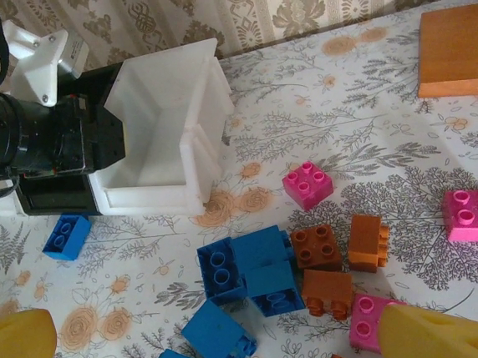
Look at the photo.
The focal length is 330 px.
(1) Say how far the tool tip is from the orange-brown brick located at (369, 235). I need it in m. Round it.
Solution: 0.17 m
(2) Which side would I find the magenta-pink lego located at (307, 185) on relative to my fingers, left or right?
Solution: right
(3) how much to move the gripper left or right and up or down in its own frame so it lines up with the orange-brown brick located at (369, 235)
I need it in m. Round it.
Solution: right 0.11 m, then down 0.05 m
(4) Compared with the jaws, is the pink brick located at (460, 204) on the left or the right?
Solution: right
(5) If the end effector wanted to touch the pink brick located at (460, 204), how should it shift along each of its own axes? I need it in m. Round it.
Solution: right 0.17 m, then down 0.03 m, then forward 0.13 m
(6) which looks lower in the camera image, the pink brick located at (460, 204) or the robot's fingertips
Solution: the robot's fingertips
